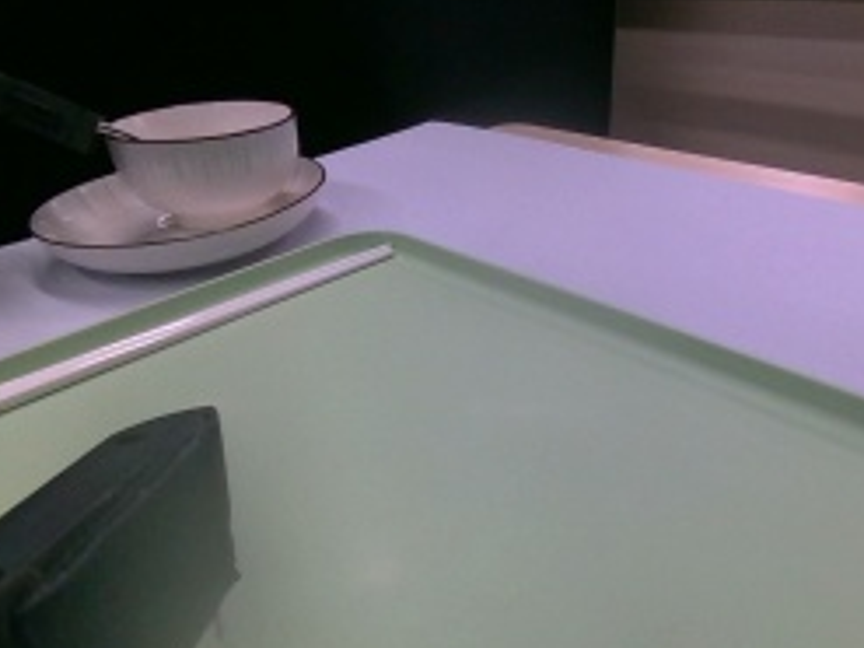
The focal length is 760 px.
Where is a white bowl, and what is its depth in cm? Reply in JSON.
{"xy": [204, 159], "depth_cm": 43.0}
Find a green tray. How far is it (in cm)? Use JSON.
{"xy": [585, 600], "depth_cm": 21.9}
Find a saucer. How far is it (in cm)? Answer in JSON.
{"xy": [99, 225], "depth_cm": 49.2}
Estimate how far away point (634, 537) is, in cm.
23.9
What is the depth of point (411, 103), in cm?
126.8
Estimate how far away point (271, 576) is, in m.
0.236
